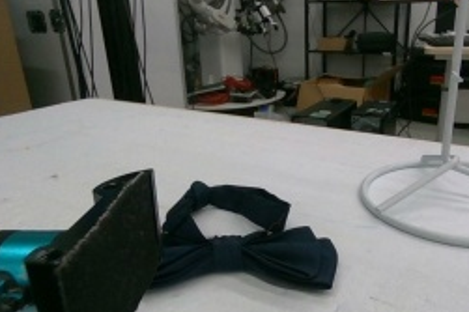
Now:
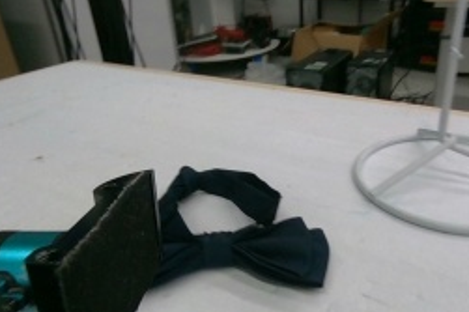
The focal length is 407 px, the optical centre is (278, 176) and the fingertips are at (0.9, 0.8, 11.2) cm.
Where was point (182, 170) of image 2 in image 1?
[193, 185]
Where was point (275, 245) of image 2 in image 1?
[284, 249]
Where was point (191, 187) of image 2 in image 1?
[201, 202]
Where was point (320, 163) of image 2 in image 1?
[327, 185]
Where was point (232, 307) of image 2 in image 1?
[241, 306]
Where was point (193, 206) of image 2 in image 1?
[203, 218]
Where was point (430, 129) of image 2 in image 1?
[434, 155]
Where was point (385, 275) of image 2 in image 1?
[393, 281]
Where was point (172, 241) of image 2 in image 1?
[182, 243]
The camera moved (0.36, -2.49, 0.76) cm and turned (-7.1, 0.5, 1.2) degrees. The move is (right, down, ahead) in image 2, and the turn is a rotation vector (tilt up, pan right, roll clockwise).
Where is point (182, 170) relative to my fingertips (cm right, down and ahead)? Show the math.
Match in image 1: (193, 185)
Lens distortion: small
Corrected for the turn = (193, 185) rotated by (7.1, -0.5, -1.2) degrees = (189, 136)
Disparity in y = 136 − 170 = -34 px
Pixels from centre = 136 − 176 = -40 px
Depth = (focal length × move down − pixels from centre × move ahead) / disparity = (407 × (-2.49) − (-40) × 0.76) / (-34) = (-1013.43 − (-30.4)) / (-34) = -983.03 / (-34) = 28.9 cm
Right of the camera = (x − centre x) × depth / focal length = (182 − 278) × 28.9 / 407 = -6.8 cm
Down from the camera = (y − centre y) × depth / focal length = (170 − 176) × 28.9 / 407 = -0.4 cm
From the fingertips = (right, down, depth) − fingertips = (-6.8, -0.4, 28.9) − (0.9, 0.8, 11.2) = (-7.7, -1.2, 17.7) cm
Would the fingertips close on that exact spot? no
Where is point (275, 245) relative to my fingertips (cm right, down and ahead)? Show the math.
Match in image 1: (284, 249)
Lens distortion: small
Corrected for the turn = (284, 249) rotated by (7.1, -0.5, -1.2) degrees = (281, 198)
Disparity in y = 198 − 245 = -47 px
Pixels from centre = 198 − 176 = 22 px
Depth = (focal length × move down − pixels from centre × move ahead) / disparity = (407 × (-2.49) − 22 × 0.76) / (-47) = (-1013.43 − 16.72) / (-47) = -1030.15 / (-47) = 21.9 cm
Right of the camera = (x − centre x) × depth / focal length = (275 − 278) × 21.9 / 407 = -0.2 cm
Down from the camera = (y − centre y) × depth / focal length = (245 − 176) × 21.9 / 407 = 3.7 cm
From the fingertips = (right, down, depth) − fingertips = (-0.2, 3.7, 21.9) − (0.9, 0.8, 11.2) = (-1.1, 2.9, 10.7) cm
Would the fingertips close on that exact spot? no
